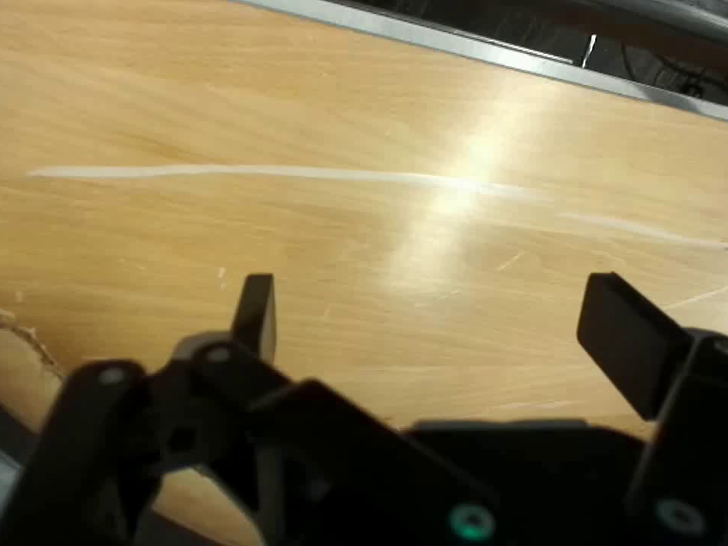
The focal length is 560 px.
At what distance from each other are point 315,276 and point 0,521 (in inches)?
8.58

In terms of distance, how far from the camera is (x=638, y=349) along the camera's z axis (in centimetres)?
13.6

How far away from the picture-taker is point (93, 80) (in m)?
0.217

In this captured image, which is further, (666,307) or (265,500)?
(666,307)

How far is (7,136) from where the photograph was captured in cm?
21.4

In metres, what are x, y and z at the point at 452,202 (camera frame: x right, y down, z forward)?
(0.047, -0.037, 0.299)

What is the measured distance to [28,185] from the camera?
0.730 ft

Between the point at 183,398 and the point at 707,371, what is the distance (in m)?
0.101

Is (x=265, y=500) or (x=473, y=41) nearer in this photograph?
(x=265, y=500)

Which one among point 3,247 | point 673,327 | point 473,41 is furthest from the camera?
point 473,41

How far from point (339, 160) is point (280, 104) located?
39mm

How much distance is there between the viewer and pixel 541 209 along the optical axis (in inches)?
12.68

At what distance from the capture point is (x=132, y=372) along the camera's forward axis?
102 millimetres

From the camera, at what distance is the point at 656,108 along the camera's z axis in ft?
1.077

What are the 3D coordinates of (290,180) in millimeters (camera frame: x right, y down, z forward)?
(-35, -44, 263)

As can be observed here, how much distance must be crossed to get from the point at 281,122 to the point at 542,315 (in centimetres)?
20.4

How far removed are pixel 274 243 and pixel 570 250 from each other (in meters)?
0.182

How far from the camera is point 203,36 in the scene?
22.7cm

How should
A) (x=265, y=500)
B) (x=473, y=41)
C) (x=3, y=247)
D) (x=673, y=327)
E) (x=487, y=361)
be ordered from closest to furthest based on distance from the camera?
(x=265, y=500)
(x=673, y=327)
(x=3, y=247)
(x=473, y=41)
(x=487, y=361)

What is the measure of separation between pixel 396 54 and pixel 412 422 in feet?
0.704

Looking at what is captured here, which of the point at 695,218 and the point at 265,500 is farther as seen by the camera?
the point at 695,218

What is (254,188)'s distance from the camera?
0.257 meters

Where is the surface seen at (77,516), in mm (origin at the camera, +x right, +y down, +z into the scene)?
(-38, 32, 72)
